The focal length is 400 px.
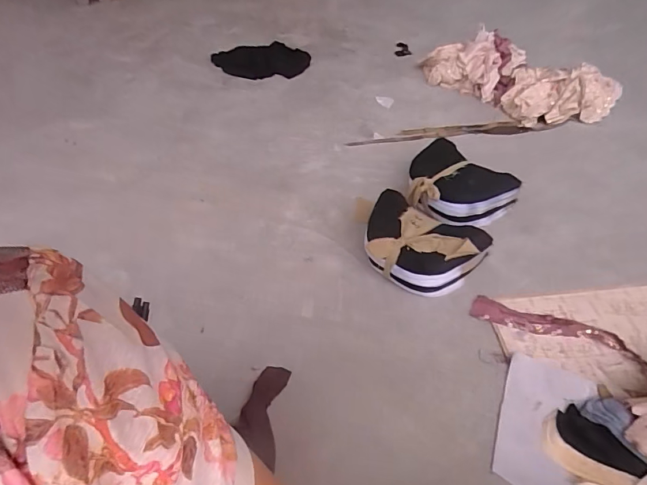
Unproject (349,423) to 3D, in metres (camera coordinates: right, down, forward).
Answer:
(0.054, 0.373, 0.816)

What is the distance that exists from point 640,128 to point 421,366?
1300mm

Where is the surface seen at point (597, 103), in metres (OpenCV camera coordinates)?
(0.987, -0.500, 1.432)

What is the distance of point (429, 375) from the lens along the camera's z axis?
86.1cm

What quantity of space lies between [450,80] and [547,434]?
134.2 cm

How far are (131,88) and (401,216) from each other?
4.549 feet

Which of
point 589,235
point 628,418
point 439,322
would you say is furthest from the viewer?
point 589,235

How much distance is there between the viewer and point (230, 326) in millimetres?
950

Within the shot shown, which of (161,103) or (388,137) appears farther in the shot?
(161,103)

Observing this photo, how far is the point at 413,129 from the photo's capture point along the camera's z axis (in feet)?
4.786

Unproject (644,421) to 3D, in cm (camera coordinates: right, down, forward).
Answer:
(57.5, 32.2, 71.2)

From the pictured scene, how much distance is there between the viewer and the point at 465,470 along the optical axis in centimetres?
74.0

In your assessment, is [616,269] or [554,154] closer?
[616,269]

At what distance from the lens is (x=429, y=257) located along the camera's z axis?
36.51 inches

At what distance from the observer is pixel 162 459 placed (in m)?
0.185

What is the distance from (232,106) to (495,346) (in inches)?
50.46

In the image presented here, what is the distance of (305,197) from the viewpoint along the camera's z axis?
123.8 cm

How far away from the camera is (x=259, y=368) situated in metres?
0.886

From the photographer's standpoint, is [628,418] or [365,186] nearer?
[628,418]

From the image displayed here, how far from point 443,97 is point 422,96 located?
0.283 feet

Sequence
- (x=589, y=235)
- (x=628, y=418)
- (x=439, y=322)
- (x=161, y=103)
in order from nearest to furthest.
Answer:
(x=628, y=418) → (x=439, y=322) → (x=589, y=235) → (x=161, y=103)

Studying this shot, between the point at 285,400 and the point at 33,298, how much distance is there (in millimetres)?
758

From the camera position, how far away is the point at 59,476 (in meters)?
0.156
